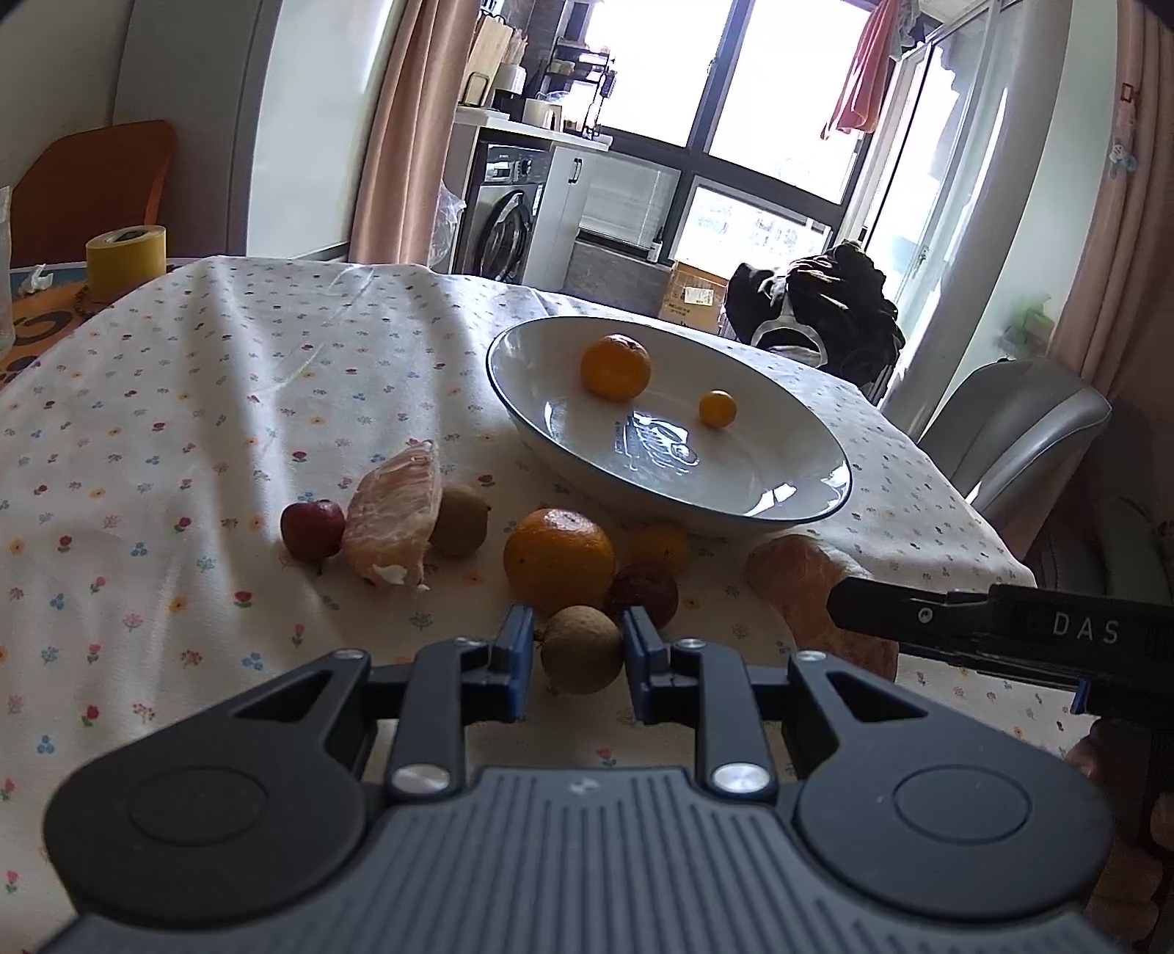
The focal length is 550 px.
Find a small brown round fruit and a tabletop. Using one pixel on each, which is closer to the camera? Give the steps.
Small brown round fruit: pixel (582, 648), depth ≈ 12.8 cm
Tabletop: pixel (184, 382), depth ≈ 23.8 cm
Depths: 12.8 < 23.8
Closer to the camera: small brown round fruit
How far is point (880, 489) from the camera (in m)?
0.347
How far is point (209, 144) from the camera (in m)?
0.629
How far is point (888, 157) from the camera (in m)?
1.667
